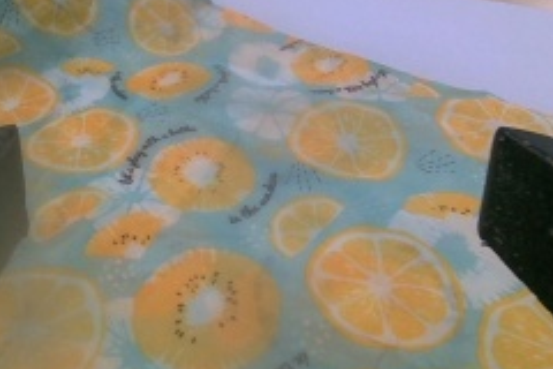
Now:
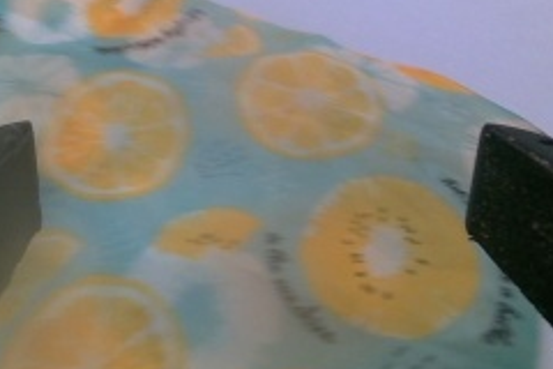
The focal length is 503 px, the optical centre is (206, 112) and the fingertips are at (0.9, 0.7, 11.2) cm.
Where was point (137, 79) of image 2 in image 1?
[357, 106]
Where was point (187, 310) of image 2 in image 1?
[447, 250]
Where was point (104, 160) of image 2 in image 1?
[344, 156]
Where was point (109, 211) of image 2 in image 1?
[359, 187]
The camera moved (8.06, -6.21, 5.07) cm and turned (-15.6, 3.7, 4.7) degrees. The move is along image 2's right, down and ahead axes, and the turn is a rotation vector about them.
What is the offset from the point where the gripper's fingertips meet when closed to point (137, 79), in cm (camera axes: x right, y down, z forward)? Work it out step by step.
In image 1: (357, 106)
Lens distortion: small
Without the rotation = (357, 106) rotated by (15.6, -3.7, -4.7) degrees = (321, -45)
Disparity in x = 321 - 137 = 184 px
Pixels from centre = 321 - 206 = 115 px
Depth = (focal length × move right - pixels from centre × move ahead) / disparity = (503 × 8.06 - 115 × 5.07) / 184 = (4054.18 - 583.05) / 184 = 3471.13 / 184 = 18.9 cm
Right of the camera = (x - centre x) × depth / focal length = (137 - 206) × 18.9 / 503 = -2.6 cm
Down from the camera = (y - centre y) × depth / focal length = (79 - 112) × 18.9 / 503 = -1.2 cm
From the fingertips = (right, down, depth) - fingertips = (-2.6, -1.2, 18.9) - (0.9, 0.7, 11.2) = (-3.5, -1.9, 7.7) cm
Would closing now pinch that exact spot? no
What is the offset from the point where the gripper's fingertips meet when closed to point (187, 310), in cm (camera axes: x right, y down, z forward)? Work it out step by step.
In image 1: (447, 250)
Lens distortion: small
Without the rotation = (447, 250) rotated by (15.6, -3.7, -4.7) degrees = (406, 90)
Disparity in y = 90 - 310 = -220 px
Pixels from centre = 90 - 112 = -22 px
Depth = (focal length × move down - pixels from centre × move ahead) / disparity = (503 × (-6.21) - (-22) × 5.07) / (-220) = (-3123.63 - (-111.54)) / (-220) = -3012.09 / (-220) = 13.7 cm
Right of the camera = (x - centre x) × depth / focal length = (187 - 206) × 13.7 / 503 = -0.5 cm
Down from the camera = (y - centre y) × depth / focal length = (310 - 112) × 13.7 / 503 = 5.4 cm
From the fingertips = (right, down, depth) - fingertips = (-0.5, 5.4, 13.7) - (0.9, 0.7, 11.2) = (-1.4, 4.7, 2.5) cm
Would closing now pinch that exact spot? no
